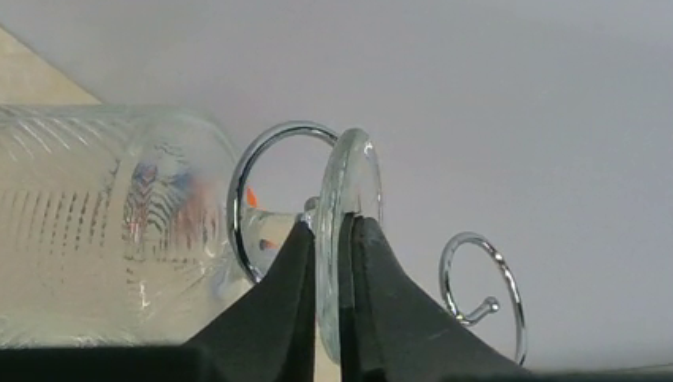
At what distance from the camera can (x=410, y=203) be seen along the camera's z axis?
645 mm

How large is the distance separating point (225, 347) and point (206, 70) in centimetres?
46.4

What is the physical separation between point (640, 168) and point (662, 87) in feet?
0.32

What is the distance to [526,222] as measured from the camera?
0.65 meters

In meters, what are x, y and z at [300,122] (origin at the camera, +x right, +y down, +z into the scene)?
(-0.028, -0.053, 0.531)

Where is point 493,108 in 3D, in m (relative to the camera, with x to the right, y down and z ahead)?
(0.121, -0.064, 0.524)

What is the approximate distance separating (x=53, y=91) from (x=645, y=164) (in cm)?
47.8

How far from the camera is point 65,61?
0.53 metres

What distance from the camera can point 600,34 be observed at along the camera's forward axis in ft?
1.49

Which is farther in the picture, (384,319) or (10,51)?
(10,51)

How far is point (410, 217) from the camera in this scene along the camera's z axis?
0.66m

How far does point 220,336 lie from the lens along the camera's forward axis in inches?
3.37

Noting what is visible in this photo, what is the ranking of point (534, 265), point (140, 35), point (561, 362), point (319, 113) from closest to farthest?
point (561, 362), point (140, 35), point (319, 113), point (534, 265)

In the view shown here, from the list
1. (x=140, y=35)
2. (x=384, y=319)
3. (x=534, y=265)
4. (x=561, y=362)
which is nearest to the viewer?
(x=561, y=362)

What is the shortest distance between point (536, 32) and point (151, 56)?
0.28 metres

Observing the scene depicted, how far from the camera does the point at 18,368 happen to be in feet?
0.12

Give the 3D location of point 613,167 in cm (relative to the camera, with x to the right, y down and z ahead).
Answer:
(23.0, -2.0, 56.7)

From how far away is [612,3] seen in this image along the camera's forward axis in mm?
430

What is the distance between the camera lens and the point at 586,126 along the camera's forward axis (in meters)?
0.53

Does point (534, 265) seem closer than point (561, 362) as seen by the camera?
No

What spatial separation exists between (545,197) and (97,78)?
39.6 centimetres

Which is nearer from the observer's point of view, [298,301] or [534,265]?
[298,301]

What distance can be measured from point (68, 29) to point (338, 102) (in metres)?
0.21
